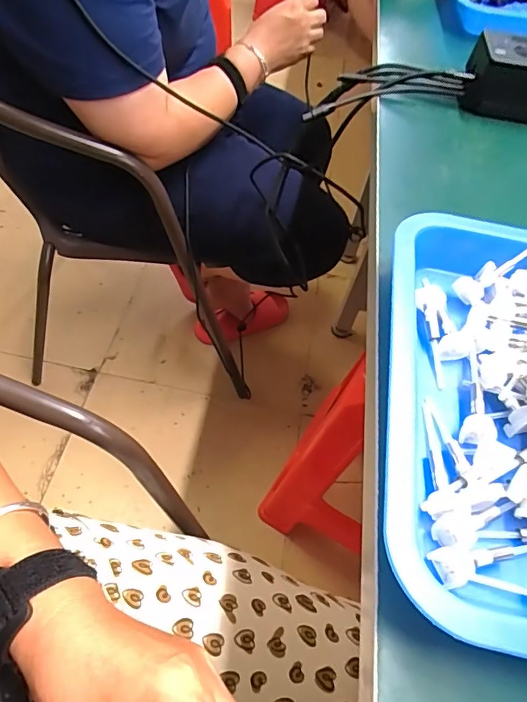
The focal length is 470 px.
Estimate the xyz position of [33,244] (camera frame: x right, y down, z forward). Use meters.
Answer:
(-0.680, -0.311, 1.343)

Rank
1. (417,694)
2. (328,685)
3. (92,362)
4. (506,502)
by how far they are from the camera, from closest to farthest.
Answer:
(417,694) → (506,502) → (328,685) → (92,362)

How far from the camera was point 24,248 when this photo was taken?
1344mm

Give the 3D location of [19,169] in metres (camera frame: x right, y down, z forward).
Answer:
(-0.399, -0.293, 0.750)

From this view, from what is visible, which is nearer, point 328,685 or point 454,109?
point 328,685

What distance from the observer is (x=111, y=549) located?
394 mm

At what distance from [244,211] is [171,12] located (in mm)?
281

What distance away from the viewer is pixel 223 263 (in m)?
0.851

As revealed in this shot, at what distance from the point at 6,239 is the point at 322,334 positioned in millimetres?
1009

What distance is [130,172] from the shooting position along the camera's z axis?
657mm

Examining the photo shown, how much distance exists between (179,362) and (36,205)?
50.7 centimetres

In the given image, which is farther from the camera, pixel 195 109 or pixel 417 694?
pixel 195 109

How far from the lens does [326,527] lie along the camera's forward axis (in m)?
0.829

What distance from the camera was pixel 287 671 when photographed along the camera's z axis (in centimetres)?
37.0

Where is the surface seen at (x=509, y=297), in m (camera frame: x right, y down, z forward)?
(0.157, -0.033, 0.321)

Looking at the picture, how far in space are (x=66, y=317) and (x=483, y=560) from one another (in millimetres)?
1230

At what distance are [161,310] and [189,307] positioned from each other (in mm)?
81

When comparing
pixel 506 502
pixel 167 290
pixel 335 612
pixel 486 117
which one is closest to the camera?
pixel 506 502

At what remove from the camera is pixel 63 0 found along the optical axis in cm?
49.5

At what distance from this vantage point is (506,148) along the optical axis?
0.480 metres

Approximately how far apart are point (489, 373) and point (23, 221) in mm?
1533

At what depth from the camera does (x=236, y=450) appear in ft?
3.434

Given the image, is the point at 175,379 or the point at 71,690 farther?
the point at 175,379
